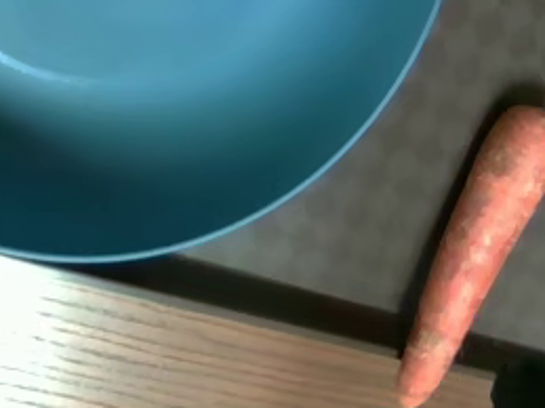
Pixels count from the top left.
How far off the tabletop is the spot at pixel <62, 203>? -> 1.6 in
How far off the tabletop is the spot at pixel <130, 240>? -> 2.0 in
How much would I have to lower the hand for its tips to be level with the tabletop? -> 6.4 in
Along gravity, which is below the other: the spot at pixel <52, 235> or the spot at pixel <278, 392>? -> the spot at pixel <278, 392>
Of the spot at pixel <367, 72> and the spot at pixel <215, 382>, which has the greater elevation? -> the spot at pixel <367, 72>
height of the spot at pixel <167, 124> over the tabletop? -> 0.7 in
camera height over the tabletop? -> 9.4 in
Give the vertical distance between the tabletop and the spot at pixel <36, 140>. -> 0.8 in
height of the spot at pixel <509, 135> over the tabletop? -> 0.8 in
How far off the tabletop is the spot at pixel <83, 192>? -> 1.4 in
